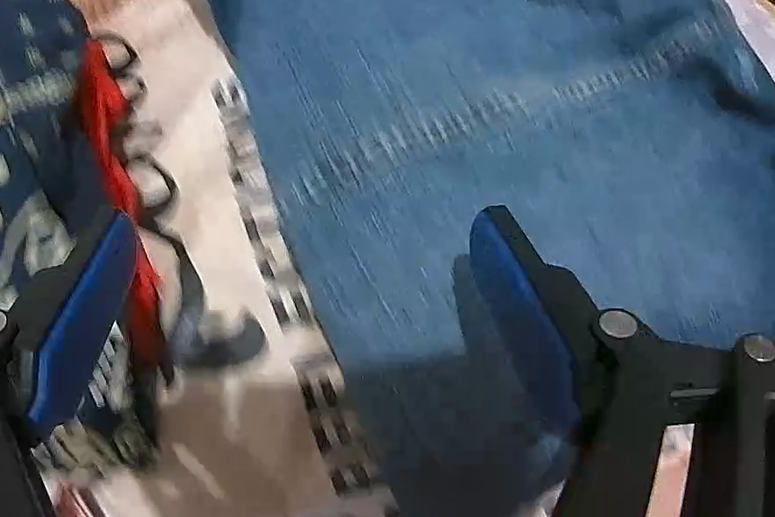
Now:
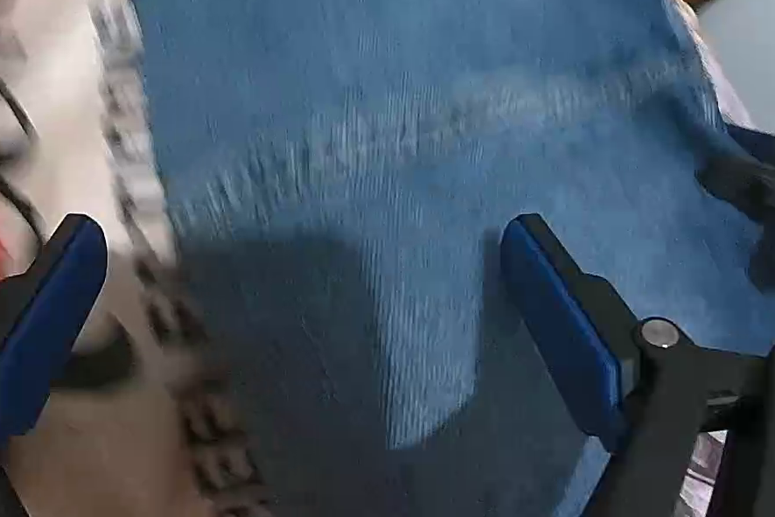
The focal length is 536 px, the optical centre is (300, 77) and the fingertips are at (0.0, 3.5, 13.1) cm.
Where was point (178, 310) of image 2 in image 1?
[295, 299]
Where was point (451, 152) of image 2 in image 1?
[480, 139]
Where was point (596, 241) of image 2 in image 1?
[621, 198]
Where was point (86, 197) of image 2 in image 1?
[220, 225]
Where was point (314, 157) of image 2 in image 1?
[366, 156]
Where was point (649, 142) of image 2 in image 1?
[682, 103]
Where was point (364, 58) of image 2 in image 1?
[398, 78]
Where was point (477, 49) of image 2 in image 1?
[499, 52]
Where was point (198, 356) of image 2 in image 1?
[311, 335]
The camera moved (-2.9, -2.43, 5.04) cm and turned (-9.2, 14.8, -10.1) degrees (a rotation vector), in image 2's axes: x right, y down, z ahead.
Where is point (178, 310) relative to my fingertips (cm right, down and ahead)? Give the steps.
Match in image 1: (295, 299)
Lens distortion: significant, but it mostly cancels in the depth
Corrected for the turn = (295, 299) rotated by (9.2, -14.8, 10.1) degrees = (126, 195)
Disparity in y = 195 - 310 = -115 px
Pixels from centre = 195 - 77 = 118 px
Depth = (focal length * move down - pixels from centre * move ahead) / disparity = (536 * (-2.43) - 118 * 5.04) / (-115) = (-1302.48 - 594.72) / (-115) = -1897.2 / (-115) = 16.5 cm
Right of the camera ~ -4.1 cm
Down from the camera ~ 7.8 cm
Offset = (right, down, depth) - fingertips = (-4.1, 7.8, 16.5) - (0.0, 3.5, 13.1) = (-4.1, 4.3, 3.4) cm
Is that point where the fingertips would close? no
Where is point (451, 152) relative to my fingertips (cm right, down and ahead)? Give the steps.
Match in image 1: (480, 139)
Lens distortion: small
Corrected for the turn = (480, 139) rotated by (9.2, -14.8, 10.1) degrees = (329, 69)
Disparity in x = 329 - 451 = -122 px
Pixels from centre = 329 - 300 = 29 px
Depth = (focal length * move right - pixels from centre * move ahead) / disparity = (536 * (-2.9) - 29 * 5.04) / (-122) = (-1554.4 - 146.16) / (-122) = -1700.56 / (-122) = 13.9 cm
Right of the camera ~ 4.1 cm
Down from the camera ~ 2.0 cm
Offset = (right, down, depth) - fingertips = (4.1, 2.0, 13.9) - (0.0, 3.5, 13.1) = (4.1, -1.5, 0.8) cm
Is that point where the fingertips would close? maybe
